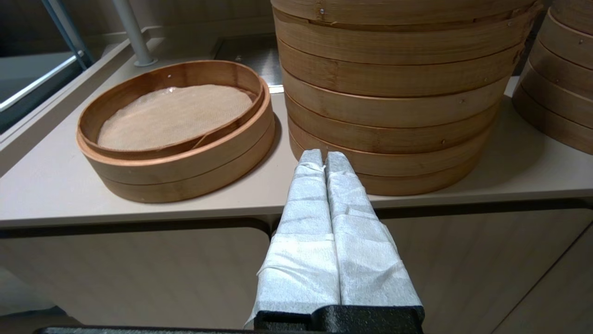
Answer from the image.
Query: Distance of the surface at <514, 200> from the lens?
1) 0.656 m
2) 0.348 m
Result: 2)
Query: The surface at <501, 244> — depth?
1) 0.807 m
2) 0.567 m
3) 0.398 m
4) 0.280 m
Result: 3)
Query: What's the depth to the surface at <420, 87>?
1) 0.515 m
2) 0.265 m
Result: 2)
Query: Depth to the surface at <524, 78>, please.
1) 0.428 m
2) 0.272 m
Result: 1)
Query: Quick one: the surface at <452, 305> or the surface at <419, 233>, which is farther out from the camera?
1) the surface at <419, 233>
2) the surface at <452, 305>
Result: 2)
